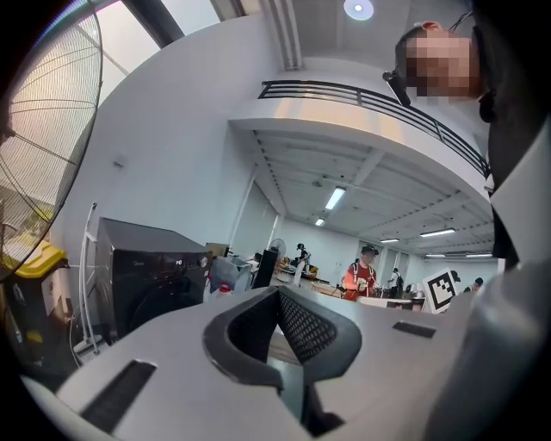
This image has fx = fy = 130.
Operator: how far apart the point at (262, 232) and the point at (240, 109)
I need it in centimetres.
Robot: Close to 373 cm.
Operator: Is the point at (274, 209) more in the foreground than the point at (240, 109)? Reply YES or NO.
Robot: NO
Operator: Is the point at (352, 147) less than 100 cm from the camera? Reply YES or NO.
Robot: NO
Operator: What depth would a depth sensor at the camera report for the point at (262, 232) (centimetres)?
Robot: 462 cm, roughly.
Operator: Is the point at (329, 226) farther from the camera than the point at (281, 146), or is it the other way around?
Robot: It's the point at (329, 226).
